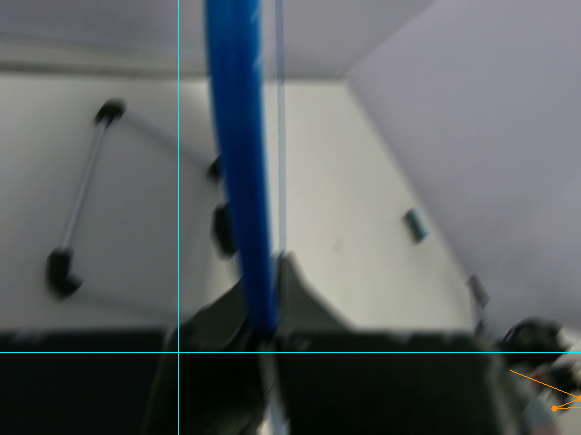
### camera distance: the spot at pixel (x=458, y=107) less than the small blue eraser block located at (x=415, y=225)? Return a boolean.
false

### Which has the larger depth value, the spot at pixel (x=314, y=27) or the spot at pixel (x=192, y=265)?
the spot at pixel (x=314, y=27)

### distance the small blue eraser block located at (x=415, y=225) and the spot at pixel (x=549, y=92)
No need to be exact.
48 centimetres

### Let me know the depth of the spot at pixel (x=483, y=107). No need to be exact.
93 centimetres

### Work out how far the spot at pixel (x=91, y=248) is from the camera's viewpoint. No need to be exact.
22 centimetres

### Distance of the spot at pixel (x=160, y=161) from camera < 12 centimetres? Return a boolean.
false

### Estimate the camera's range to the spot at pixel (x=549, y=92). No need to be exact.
87 centimetres

